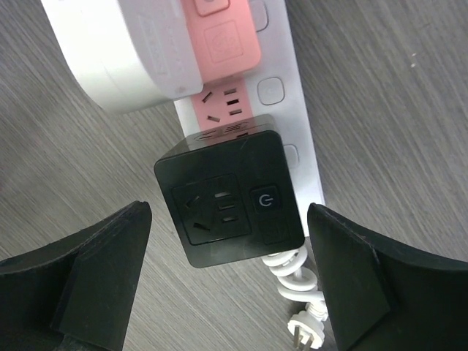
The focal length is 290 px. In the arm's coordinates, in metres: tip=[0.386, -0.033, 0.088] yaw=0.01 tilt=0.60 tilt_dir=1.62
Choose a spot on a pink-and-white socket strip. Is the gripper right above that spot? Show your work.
Pink-and-white socket strip: at (292, 88)
Going straight down, the gripper lands at: (228, 212)
Gap right in the image ≈ 0.037 m
Gap up in the image ≈ 0.064 m
Image right, in the arm's axes = (cos(yaw), sin(yaw)) = (cos(0.01), sin(0.01)) = (1.000, 0.010)
Image up, in the arm's axes = (-sin(yaw), cos(yaw)) = (-0.010, 1.000)
Move = gap right * image right + gap up * image up = 0.037 * (1.000, 0.010) + 0.064 * (-0.010, 1.000) = (0.036, 0.064) m
New position = tip + move = (0.386, -0.033) + (0.036, 0.064) = (0.422, 0.031) m
Distance to move = sqrt(0.036^2 + 0.064^2) = 0.073 m
Lined up (within 0.02 m)? 0.073 >= 0.02, so no
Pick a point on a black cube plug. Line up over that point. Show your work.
Black cube plug: at (228, 194)
Going straight down, the gripper lands at: (228, 212)
Gap right in the image ≈ 0.000 m
Gap up in the image ≈ 0.016 m
Image right, in the arm's axes = (cos(yaw), sin(yaw)) = (cos(0.01), sin(0.01)) = (1.000, 0.010)
Image up, in the arm's axes = (-sin(yaw), cos(yaw)) = (-0.010, 1.000)
Move = gap right * image right + gap up * image up = 0.000 * (1.000, 0.010) + 0.016 * (-0.010, 1.000) = (0.000, 0.016) m
New position = tip + move = (0.386, -0.033) + (0.000, 0.016) = (0.386, -0.017) m
Distance to move = sqrt(0.000^2 + 0.016^2) = 0.016 m
Already lined up (within 0.02 m)? 0.016 < 0.02, so yes
